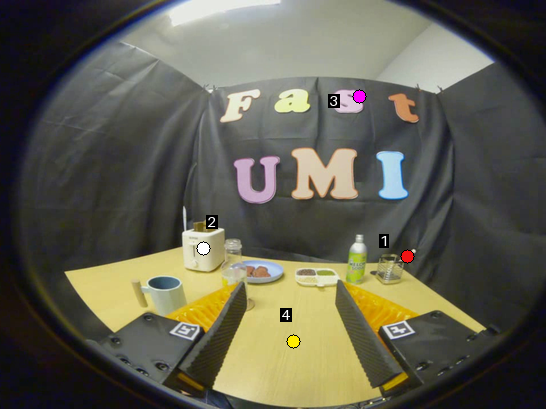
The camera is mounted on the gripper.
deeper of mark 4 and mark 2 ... mark 2
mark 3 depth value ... 942 mm
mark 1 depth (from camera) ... 478 mm
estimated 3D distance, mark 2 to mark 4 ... 485 mm
